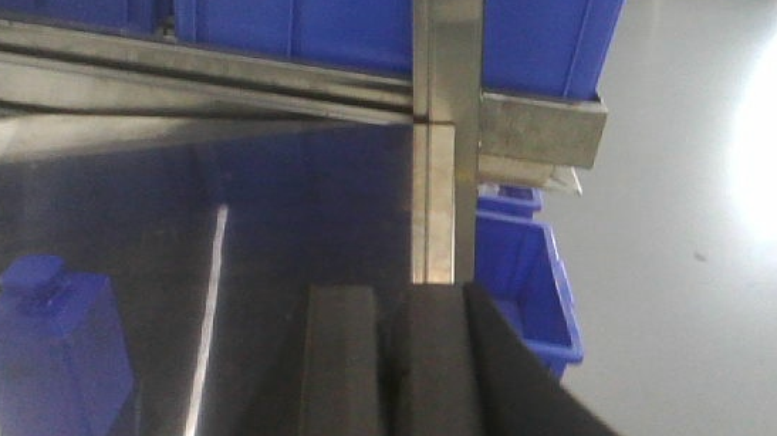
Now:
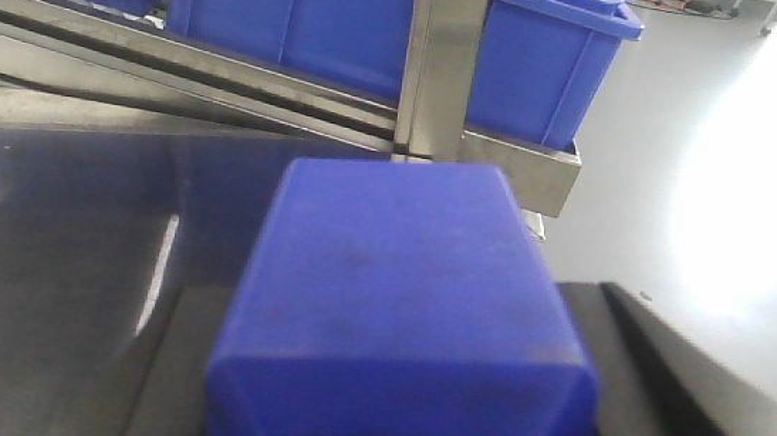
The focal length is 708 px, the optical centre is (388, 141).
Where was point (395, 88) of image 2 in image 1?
[407, 62]
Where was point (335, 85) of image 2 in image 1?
[348, 68]
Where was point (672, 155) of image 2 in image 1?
[708, 119]
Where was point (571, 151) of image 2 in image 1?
[595, 99]
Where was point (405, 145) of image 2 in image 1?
[425, 116]
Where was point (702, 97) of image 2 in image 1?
[730, 57]
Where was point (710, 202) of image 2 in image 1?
[755, 159]
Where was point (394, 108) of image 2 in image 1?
[409, 82]
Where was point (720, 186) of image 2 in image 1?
[763, 142]
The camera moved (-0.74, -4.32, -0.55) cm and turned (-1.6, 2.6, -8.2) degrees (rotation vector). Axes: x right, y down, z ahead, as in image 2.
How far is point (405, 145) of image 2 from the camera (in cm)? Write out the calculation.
Same point in image 1: (425, 116)
Lens distortion: small
Without the rotation = (425, 116) rotated by (1.6, -2.6, 8.2) degrees = (398, 100)
Shift in y = 100 - 145 = -45 px
Pixels from centre = 100 - 141 = -41 px
Depth = (focal length · move down - pixels from centre · move ahead) / shift = (708 · (-4.32) - (-41) · (-0.55)) / (-45) = (-3058.56 - 22.55) / (-45) = -3081.11 / (-45) = 68.5 cm
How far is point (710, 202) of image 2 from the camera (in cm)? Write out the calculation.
Same point in image 1: (755, 159)
Lens distortion: small
Without the rotation = (755, 159) rotated by (1.6, -2.6, 8.2) degrees = (710, 188)
Shift in y = 188 - 202 = -14 px
Pixels from centre = 188 - 141 = 47 px
Depth = (focal length · move down - pixels from centre · move ahead) / shift = (708 · (-4.32) - 47 · (-0.55)) / (-14) = (-3058.56 - (-25.85)) / (-14) = -3032.71 / (-14) = 216.6 cm
